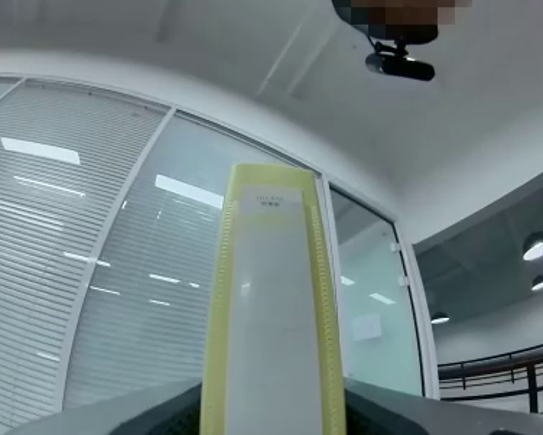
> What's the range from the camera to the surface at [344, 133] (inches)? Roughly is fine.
96
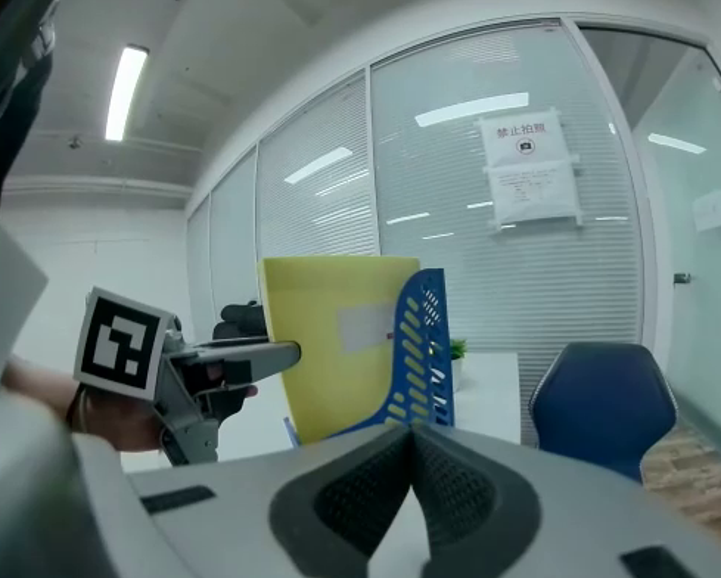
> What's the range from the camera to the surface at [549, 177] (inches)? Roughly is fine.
24
